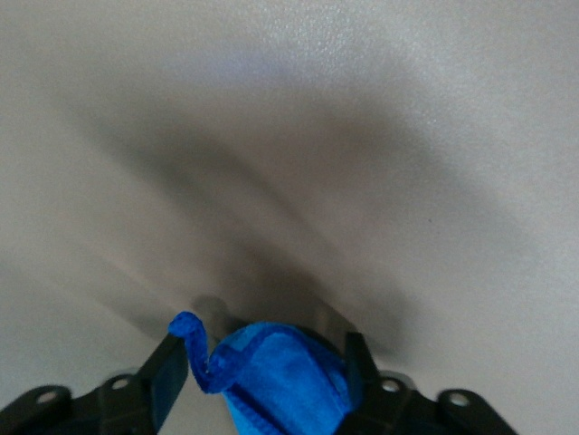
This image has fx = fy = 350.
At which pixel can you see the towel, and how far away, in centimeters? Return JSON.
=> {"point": [271, 376], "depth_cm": 15}
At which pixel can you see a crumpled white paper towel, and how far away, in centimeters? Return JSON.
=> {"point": null, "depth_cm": null}
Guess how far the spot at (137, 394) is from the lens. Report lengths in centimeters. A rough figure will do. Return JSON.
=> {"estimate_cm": 11}
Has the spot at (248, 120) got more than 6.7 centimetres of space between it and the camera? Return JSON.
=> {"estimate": true}
